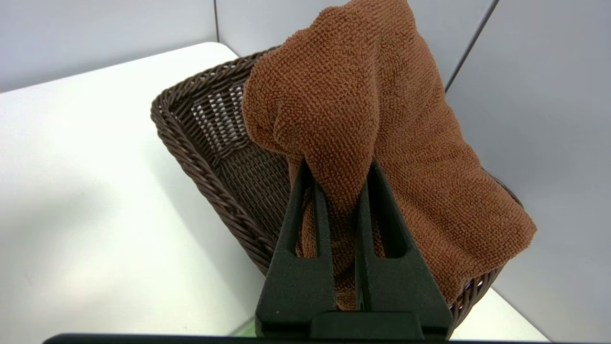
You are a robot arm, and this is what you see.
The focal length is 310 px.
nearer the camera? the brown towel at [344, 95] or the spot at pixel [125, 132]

The brown towel at [344, 95]

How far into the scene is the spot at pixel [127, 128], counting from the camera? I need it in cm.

~38.4 centimeters

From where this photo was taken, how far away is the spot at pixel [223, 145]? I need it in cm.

~35.2 centimeters

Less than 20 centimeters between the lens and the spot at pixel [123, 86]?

No

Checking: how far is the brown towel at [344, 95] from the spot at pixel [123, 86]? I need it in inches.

~17.4 inches

